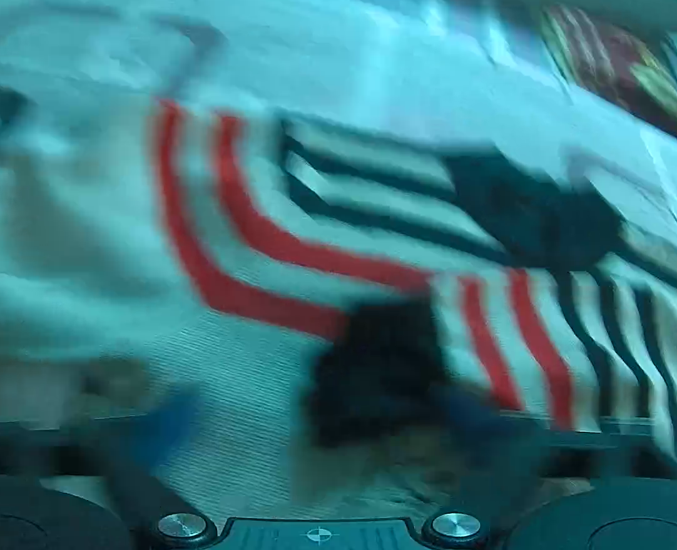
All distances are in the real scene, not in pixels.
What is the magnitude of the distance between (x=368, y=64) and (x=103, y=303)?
1.026 feet

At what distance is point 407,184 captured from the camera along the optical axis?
0.977 ft

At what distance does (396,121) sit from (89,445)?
12.73 inches

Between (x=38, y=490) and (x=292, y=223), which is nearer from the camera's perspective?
(x=38, y=490)

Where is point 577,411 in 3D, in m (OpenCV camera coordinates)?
(0.120, 0.068, 0.205)

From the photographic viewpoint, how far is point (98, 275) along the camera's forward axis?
0.675ft

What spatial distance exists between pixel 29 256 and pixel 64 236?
24mm

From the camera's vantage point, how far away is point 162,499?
0.07 m

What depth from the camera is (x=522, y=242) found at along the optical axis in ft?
0.96

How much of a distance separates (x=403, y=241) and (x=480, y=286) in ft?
0.17

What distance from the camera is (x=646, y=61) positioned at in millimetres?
1188

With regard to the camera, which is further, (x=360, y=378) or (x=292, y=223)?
(x=292, y=223)

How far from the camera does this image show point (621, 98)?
1077 mm

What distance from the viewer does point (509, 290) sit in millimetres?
247

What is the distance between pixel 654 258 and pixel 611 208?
0.06 m

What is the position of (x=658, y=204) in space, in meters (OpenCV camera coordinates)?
(0.320, -0.070, 0.385)

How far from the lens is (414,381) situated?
199 millimetres

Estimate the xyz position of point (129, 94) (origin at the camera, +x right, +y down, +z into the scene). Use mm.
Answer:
(-153, -134, 304)

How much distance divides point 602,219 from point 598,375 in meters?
0.16

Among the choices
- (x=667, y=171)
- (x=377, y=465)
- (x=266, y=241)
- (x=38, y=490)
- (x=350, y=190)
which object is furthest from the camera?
(x=667, y=171)

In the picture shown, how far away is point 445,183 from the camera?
30.7 cm

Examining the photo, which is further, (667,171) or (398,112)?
(667,171)

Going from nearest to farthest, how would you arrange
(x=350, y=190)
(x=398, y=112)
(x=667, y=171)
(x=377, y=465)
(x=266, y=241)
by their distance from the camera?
(x=377, y=465)
(x=266, y=241)
(x=350, y=190)
(x=398, y=112)
(x=667, y=171)
